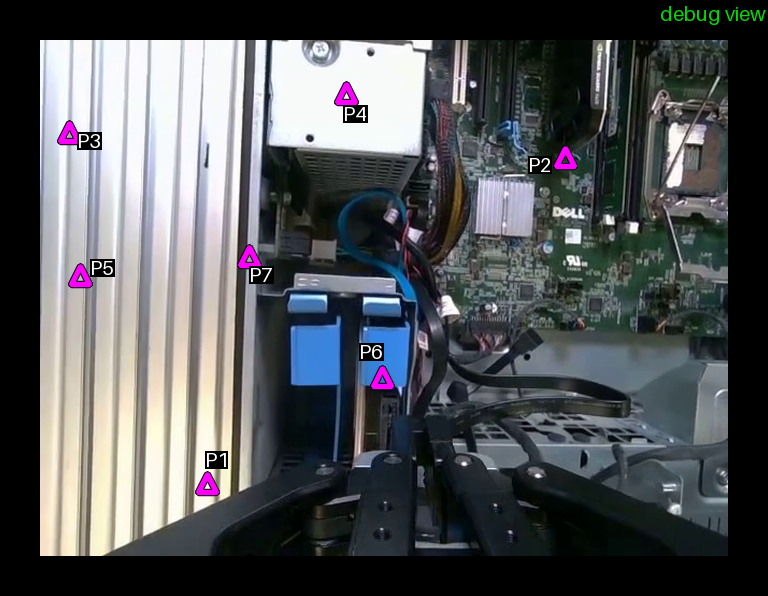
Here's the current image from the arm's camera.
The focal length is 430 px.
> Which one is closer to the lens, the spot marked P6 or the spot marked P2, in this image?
the spot marked P6
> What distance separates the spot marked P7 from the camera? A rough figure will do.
around 7 in
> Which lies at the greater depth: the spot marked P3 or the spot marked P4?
the spot marked P3
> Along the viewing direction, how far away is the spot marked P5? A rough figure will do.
around 13 in
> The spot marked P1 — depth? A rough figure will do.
around 13 in
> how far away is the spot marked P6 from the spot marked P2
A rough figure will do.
around 10 in
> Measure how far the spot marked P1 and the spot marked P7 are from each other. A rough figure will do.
around 10 in
